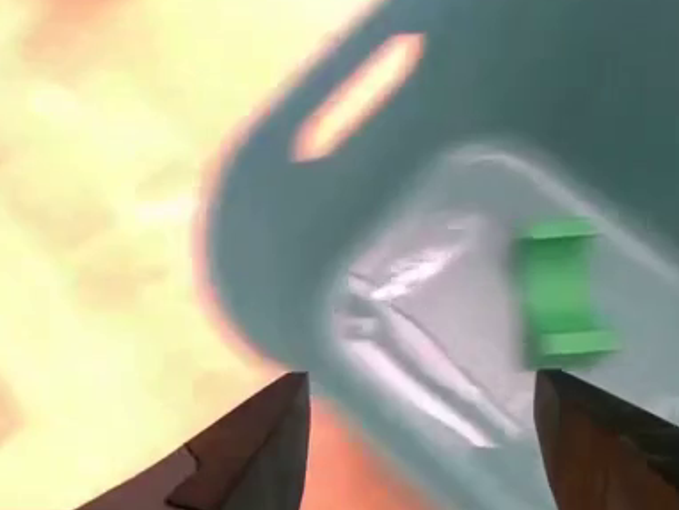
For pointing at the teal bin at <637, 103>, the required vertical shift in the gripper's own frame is up.
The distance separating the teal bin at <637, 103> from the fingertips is 20.3 centimeters.
